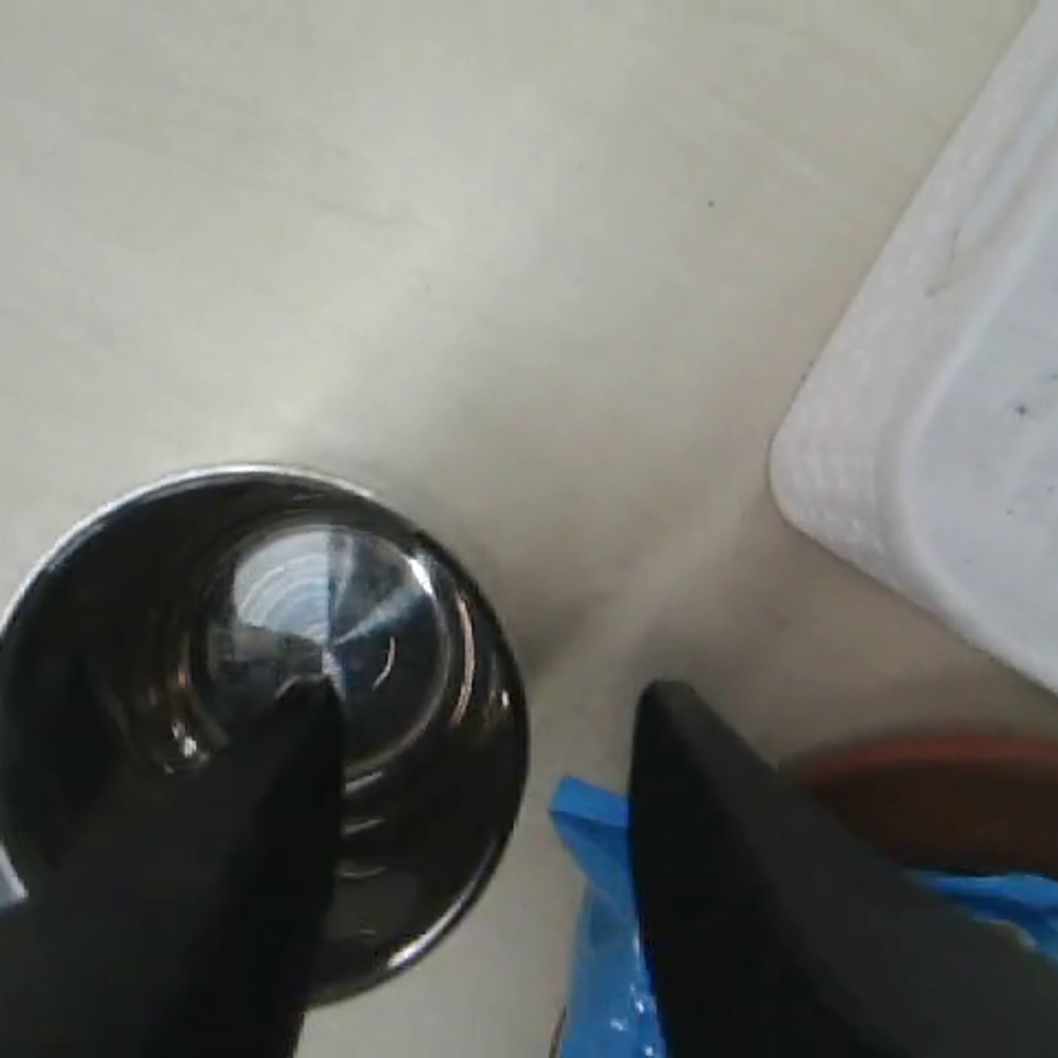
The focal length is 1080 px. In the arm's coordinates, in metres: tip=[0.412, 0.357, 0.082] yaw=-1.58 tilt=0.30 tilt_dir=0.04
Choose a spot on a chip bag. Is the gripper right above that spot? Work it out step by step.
Chip bag: at (605, 951)
Going straight down, the gripper lands at: (466, 654)
Gap right in the picture ≈ 0.024 m
Gap up in the picture ≈ -0.047 m
Picture right, in the arm's axes = (cos(yaw), sin(yaw)) = (cos(-1.58), sin(-1.58)) = (-0.009, -1.000)
Picture up, in the arm's axes = (-sin(yaw), cos(yaw)) = (1.000, -0.009)
Move = gap right · picture right + gap up · picture up = 0.024 · (-0.009, -1.000) + (-0.047) · (1.000, -0.009) = (-0.047, -0.024) m
New position = tip + move = (0.412, 0.357) + (-0.047, -0.024) = (0.365, 0.333) m
Distance to move = √((-0.047)² + (-0.024)²) = 0.053 m
Lined up (within 0.02 m)? 0.053 ≥ 0.02, so no
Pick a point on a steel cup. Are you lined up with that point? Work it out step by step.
Steel cup: at (309, 598)
Going straight down, the gripper lands at: (466, 654)
Gap right in the picture ≈ -0.028 m
Gap up in the picture ≈ 0.009 m
Picture right, in the arm's axes = (cos(yaw), sin(yaw)) = (cos(-1.58), sin(-1.58)) = (-0.009, -1.000)
Picture up, in the arm's axes = (-sin(yaw), cos(yaw)) = (1.000, -0.009)
Move = gap right · picture right + gap up · picture up = -0.028 · (-0.009, -1.000) + 0.009 · (1.000, -0.009) = (0.009, 0.028) m
New position = tip + move = (0.412, 0.357) + (0.009, 0.028) = (0.421, 0.385) m
Distance to move = √(0.009² + 0.028²) = 0.029 m
Lined up (within 0.02 m)? 0.029 ≥ 0.02, so no
